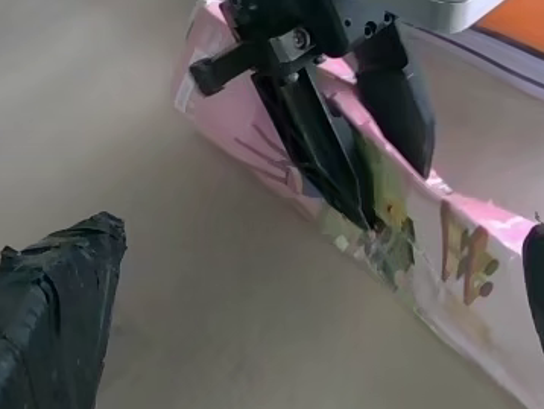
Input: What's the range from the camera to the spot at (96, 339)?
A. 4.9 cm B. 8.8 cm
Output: B
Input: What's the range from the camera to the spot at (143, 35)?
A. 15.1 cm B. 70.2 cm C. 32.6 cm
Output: C
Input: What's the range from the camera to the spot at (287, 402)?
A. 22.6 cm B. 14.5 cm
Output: A
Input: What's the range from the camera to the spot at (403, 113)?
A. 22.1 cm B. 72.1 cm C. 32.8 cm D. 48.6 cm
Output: A
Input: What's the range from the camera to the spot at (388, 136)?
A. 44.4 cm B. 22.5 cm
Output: B
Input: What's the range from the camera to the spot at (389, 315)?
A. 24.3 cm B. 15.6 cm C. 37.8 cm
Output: A
